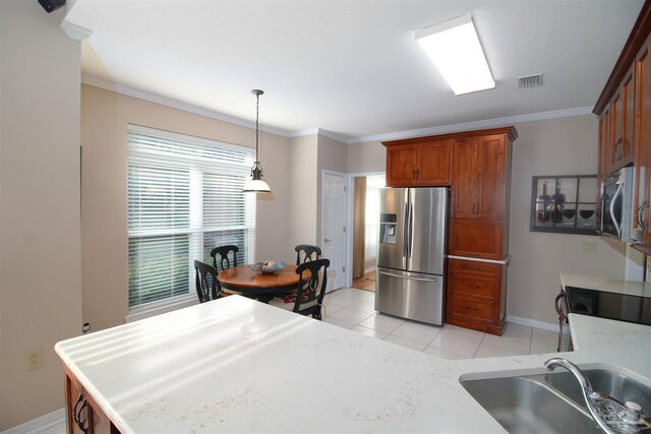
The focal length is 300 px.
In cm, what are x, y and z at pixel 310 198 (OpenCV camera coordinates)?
(-23, -29, 475)

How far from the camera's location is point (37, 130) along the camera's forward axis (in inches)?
77.1

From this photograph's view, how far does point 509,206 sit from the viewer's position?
3828 mm

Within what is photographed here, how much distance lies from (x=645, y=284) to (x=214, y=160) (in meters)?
4.56

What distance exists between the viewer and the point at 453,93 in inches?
119

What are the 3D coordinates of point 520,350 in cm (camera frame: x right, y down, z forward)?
(205, 140, 316)

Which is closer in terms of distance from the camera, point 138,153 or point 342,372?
point 342,372

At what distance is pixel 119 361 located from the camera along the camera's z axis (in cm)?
111

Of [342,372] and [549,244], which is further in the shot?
[549,244]

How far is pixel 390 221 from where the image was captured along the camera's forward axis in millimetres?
4031

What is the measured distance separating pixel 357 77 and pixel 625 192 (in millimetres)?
2049

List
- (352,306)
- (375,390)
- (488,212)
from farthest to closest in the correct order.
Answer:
(352,306) > (488,212) > (375,390)

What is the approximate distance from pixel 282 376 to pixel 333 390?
19 centimetres

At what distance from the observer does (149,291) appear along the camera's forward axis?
3.35 meters

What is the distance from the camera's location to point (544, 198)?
3.66 meters

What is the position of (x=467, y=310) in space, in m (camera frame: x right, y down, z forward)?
(1.73, 1.14, 3.68)

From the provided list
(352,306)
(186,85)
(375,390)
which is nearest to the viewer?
(375,390)

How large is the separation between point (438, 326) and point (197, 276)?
9.52ft

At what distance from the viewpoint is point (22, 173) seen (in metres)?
1.91

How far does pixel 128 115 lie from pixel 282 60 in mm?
1815

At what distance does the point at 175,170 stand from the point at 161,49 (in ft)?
4.97

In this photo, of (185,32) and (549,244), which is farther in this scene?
(549,244)

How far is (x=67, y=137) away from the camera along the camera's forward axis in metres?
2.08
